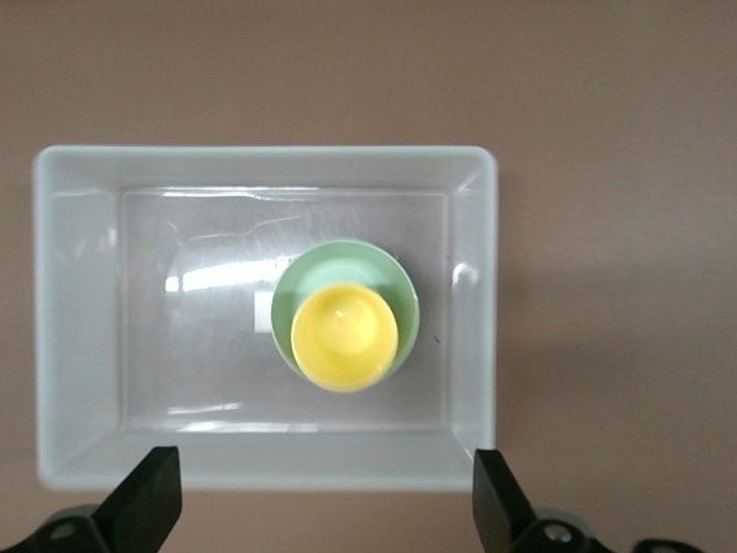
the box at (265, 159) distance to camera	369 mm.
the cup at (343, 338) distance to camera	366 mm.
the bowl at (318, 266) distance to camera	417 mm.
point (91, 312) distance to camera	405 mm.
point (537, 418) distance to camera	453 mm.
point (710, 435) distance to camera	457 mm.
